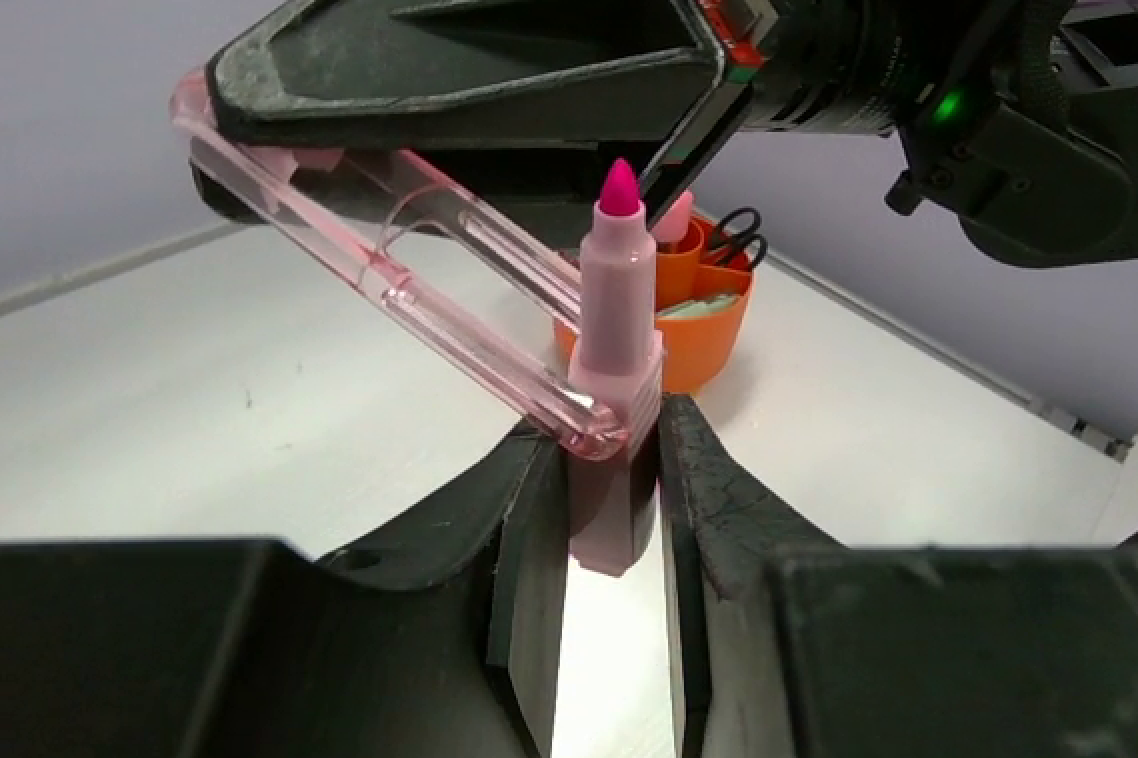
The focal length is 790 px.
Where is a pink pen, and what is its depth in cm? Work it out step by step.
Location: (615, 363)
Edges: (571, 368), (661, 368)
Span in the image = 661 - 571 = 90 px
Actual span ~ 1.4 cm
Depth = focal length * actual span / span in the image = 790 * 1.4 / 90 = 12.3 cm
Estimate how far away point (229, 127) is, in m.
0.110
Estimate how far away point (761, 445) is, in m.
0.582
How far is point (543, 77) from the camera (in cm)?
13.3
